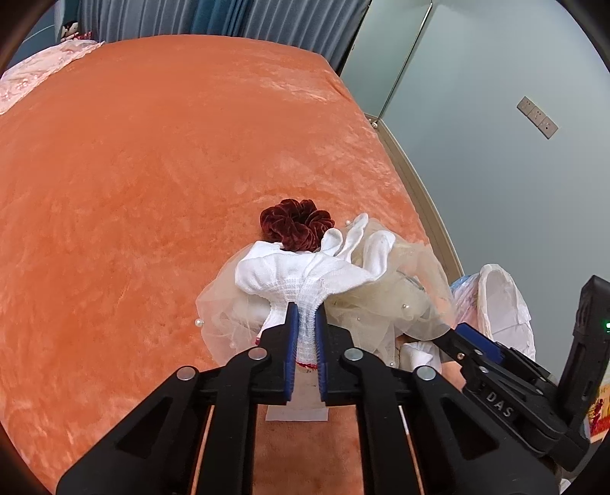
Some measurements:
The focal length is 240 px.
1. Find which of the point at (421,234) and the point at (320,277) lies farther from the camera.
The more distant is the point at (421,234).
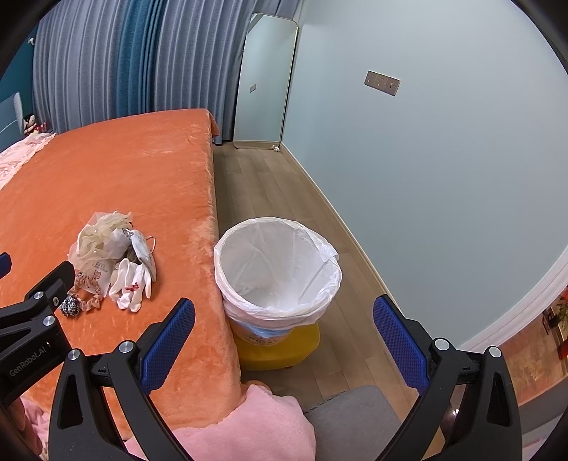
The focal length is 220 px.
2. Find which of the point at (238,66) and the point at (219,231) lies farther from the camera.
The more distant is the point at (238,66).
